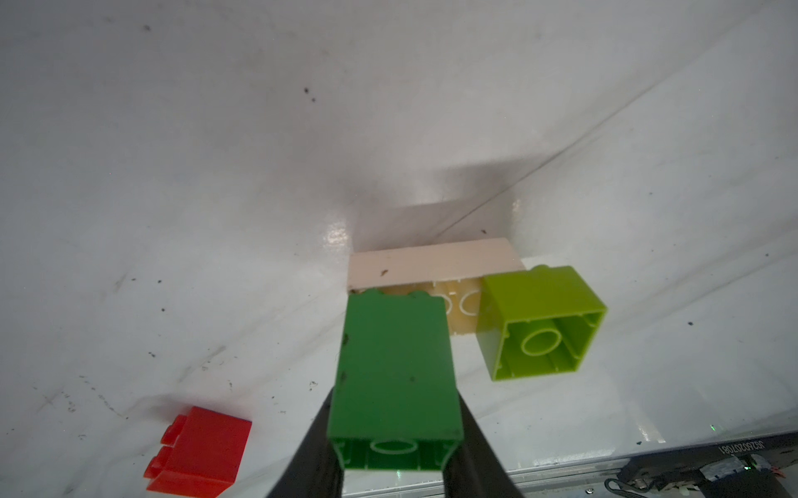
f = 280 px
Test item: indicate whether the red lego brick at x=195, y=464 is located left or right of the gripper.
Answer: Left
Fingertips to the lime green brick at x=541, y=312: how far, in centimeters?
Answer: 5.5 cm
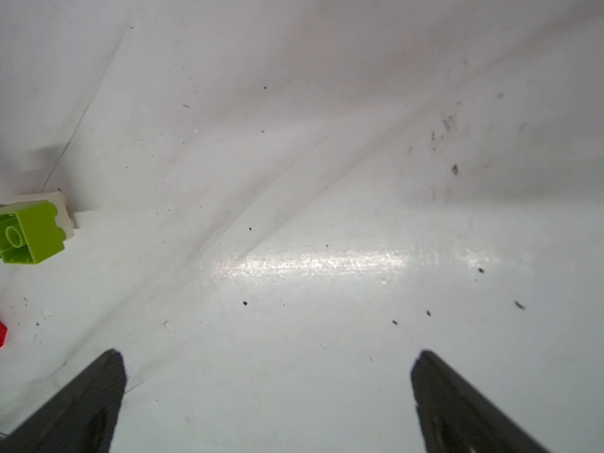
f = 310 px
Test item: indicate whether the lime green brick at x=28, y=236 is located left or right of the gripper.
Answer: Left
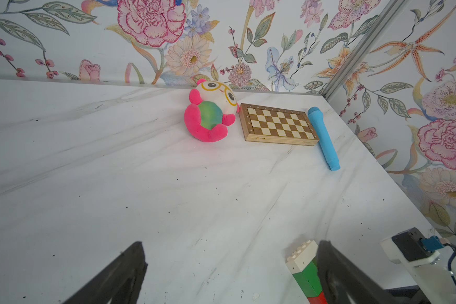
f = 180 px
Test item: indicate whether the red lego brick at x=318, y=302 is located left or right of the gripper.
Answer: Right
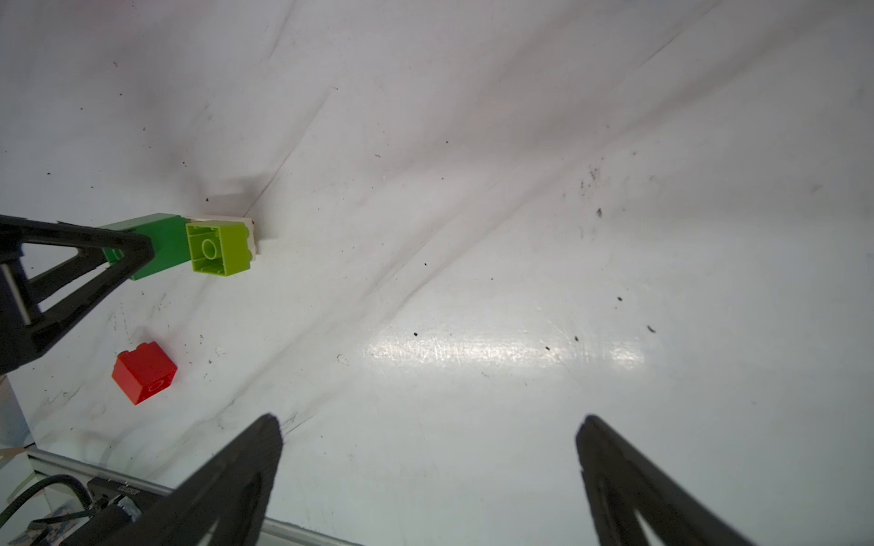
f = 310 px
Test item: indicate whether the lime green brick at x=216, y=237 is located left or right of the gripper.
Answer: Left
